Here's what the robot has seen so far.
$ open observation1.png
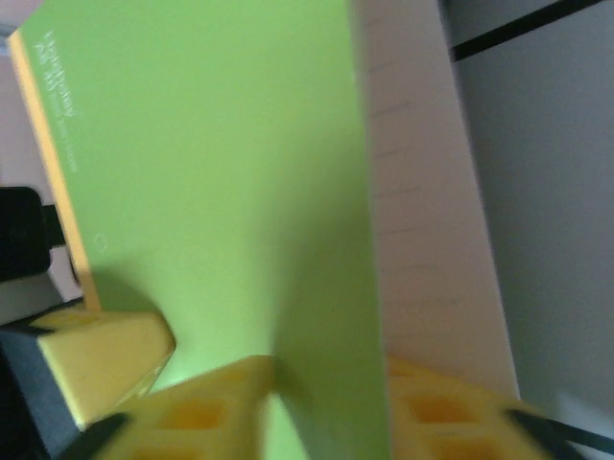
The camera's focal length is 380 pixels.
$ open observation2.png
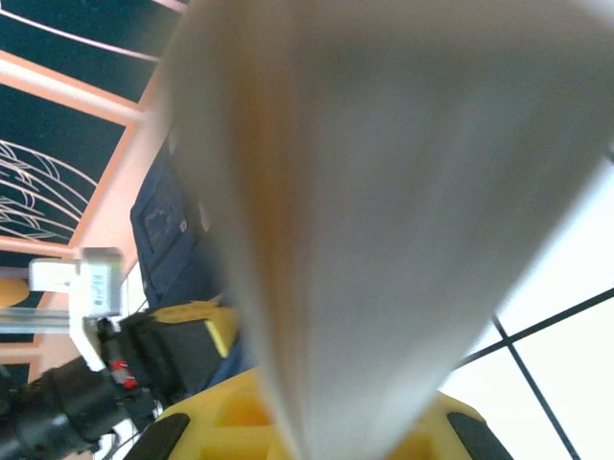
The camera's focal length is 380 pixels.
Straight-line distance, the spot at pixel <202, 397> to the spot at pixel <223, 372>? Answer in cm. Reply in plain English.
My estimate is 25 cm.
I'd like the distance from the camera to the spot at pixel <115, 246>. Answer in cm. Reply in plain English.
Roughly 73 cm from the viewpoint.
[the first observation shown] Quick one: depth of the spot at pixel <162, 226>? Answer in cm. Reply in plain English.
The depth is 11 cm.
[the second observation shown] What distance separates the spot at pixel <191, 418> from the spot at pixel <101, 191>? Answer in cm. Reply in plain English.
About 64 cm.
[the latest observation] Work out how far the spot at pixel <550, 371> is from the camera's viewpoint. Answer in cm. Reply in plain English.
That's 21 cm.
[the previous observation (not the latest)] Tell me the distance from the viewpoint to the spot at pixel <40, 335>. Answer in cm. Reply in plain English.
12 cm.
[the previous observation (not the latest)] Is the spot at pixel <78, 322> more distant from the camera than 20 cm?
No.
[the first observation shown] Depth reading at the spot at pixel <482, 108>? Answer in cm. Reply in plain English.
About 10 cm.
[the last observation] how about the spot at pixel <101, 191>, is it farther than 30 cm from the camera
Yes.
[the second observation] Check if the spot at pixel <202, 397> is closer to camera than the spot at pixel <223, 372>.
Yes.
